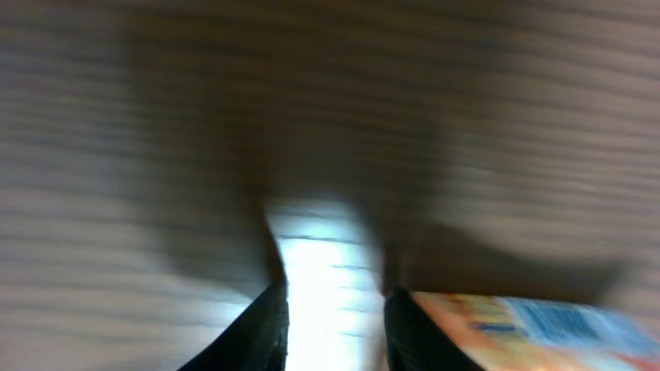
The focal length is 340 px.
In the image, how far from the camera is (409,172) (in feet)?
0.27

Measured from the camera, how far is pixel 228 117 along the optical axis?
7.2 cm

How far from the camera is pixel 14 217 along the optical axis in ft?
0.25

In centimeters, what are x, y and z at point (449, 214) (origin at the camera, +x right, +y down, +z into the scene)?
(3.2, 0.8, 9.1)

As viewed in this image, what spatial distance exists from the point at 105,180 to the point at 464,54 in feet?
0.28

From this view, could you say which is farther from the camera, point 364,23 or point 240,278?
point 240,278

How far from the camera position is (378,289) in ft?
0.33

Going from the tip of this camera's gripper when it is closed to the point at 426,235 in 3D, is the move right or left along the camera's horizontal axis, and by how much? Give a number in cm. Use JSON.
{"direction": "right", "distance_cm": 2.7}

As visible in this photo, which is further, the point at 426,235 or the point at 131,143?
the point at 426,235

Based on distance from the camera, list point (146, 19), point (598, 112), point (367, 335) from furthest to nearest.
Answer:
point (367, 335), point (598, 112), point (146, 19)

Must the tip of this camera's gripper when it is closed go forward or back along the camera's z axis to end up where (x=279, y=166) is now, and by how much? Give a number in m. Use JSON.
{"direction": "back", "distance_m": 0.017}

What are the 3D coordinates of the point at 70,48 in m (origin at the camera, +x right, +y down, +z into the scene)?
(-0.050, -0.026, 0.063)

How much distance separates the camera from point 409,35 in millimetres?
69

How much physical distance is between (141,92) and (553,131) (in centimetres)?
9.6

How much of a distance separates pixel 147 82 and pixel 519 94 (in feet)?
0.27

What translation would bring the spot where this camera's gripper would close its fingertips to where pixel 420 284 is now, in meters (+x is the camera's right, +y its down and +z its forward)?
(0.027, -0.004, 0.006)

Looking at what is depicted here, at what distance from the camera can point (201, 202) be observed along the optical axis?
0.08 meters

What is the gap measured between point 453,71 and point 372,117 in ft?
0.07

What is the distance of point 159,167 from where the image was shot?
0.07 meters

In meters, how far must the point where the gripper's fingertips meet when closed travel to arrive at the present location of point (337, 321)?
0.01

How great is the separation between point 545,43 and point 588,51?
1.1cm

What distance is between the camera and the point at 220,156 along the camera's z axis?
0.249ft

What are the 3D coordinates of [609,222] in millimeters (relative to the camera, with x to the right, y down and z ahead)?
(83, 11, 99)

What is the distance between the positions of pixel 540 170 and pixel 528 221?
0.02m

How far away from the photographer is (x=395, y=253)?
9.4 cm

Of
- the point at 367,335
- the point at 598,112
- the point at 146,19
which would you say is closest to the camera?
the point at 146,19

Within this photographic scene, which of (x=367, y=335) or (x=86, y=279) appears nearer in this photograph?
(x=86, y=279)
